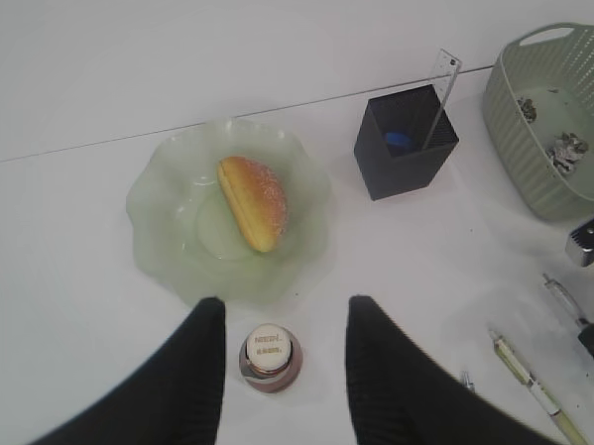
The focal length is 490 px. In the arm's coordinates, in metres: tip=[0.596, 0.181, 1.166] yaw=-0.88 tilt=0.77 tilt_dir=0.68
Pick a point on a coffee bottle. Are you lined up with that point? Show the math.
Coffee bottle: at (270, 357)
Going straight down, the gripper lands at: (277, 389)
Error right in the image ≈ -0.007 m
Error up in the image ≈ 0.019 m
Image right, in the arm's axes = (cos(yaw), sin(yaw)) = (cos(-0.88), sin(-0.88)) = (0.637, -0.771)
Image up, in the arm's axes = (-sin(yaw), cos(yaw)) = (0.771, 0.637)
Move = error right · image right + error up · image up = -0.007 · (0.637, -0.771) + 0.019 · (0.771, 0.637) = (0.010, 0.017) m
Goal = tip + move = (0.596, 0.181) + (0.010, 0.017) = (0.606, 0.198) m
Length of the move = √(0.010² + 0.017²) = 0.01972 m
Lined up (within 0.02 m)? 0.01972 < 0.02, so yes
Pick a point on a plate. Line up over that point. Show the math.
Plate: at (158, 220)
Going straight down, the gripper lands at: (277, 389)
Error right in the image ≈ -0.131 m
Error up in the image ≈ 0.173 m
Image right, in the arm's axes = (cos(yaw), sin(yaw)) = (cos(-0.88), sin(-0.88)) = (0.637, -0.771)
Image up, in the arm's axes = (-sin(yaw), cos(yaw)) = (0.771, 0.637)
Move = error right · image right + error up · image up = -0.131 · (0.637, -0.771) + 0.173 · (0.771, 0.637) = (0.050, 0.211) m
Goal = tip + move = (0.596, 0.181) + (0.050, 0.211) = (0.646, 0.392) m
Length of the move = √(0.050² + 0.211²) = 0.217 m
Lined up before the move (within 0.02 m)? 0.217 ≥ 0.02, so no
